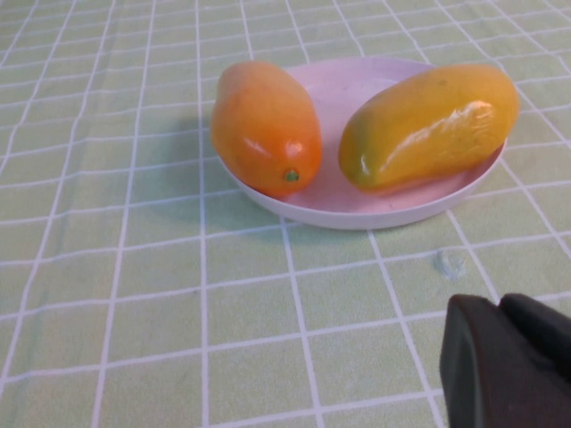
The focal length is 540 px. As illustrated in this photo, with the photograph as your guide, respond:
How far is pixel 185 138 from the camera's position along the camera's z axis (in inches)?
15.58

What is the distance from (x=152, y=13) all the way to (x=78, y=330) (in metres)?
0.41

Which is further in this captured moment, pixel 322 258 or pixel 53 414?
pixel 322 258

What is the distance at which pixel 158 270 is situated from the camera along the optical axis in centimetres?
29.9

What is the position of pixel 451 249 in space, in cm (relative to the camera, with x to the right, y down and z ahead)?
(9.0, 1.5, 28.8)

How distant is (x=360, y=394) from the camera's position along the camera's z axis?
0.763ft

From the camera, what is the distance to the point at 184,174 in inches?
14.30

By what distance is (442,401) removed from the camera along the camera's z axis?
0.23 metres

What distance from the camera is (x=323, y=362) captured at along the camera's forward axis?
24.6 cm

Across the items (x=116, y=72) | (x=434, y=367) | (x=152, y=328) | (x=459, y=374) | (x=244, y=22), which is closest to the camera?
(x=459, y=374)

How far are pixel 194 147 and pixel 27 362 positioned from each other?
183 mm

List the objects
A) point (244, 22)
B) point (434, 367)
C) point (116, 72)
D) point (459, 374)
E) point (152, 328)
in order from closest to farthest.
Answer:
point (459, 374), point (434, 367), point (152, 328), point (116, 72), point (244, 22)

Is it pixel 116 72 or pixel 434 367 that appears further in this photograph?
pixel 116 72

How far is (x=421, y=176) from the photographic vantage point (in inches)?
11.18

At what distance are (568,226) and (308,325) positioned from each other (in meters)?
0.15

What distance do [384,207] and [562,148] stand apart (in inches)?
4.96

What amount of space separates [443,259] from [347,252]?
5.0 cm

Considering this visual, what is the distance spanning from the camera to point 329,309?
26.7cm

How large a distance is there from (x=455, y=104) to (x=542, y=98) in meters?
0.14

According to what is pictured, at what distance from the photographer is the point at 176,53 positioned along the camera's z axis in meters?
0.50

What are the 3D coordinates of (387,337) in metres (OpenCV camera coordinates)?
(0.049, 0.054, 0.252)

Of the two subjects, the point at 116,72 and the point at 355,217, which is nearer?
the point at 355,217

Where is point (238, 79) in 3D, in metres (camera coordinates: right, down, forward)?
(-0.026, -0.085, 0.323)
